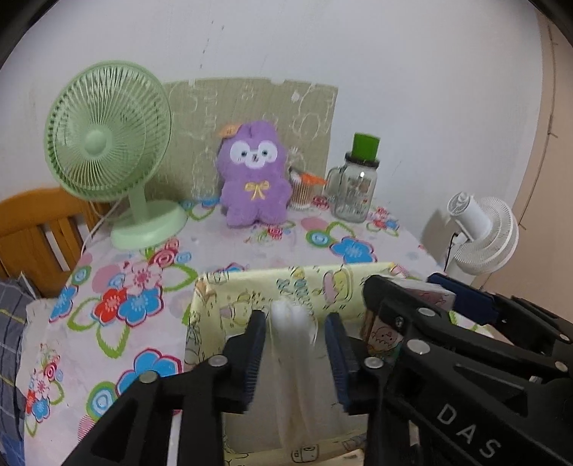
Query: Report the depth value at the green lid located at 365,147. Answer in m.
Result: It's 0.415 m away.
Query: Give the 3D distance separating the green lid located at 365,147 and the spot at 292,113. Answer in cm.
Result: The distance is about 18.4 cm.
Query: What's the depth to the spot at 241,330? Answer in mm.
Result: I'd estimate 229 mm.
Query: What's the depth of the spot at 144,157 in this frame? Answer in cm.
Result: 28.0 cm or so.
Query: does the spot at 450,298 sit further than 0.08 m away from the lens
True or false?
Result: True.
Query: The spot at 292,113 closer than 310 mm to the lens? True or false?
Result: False.
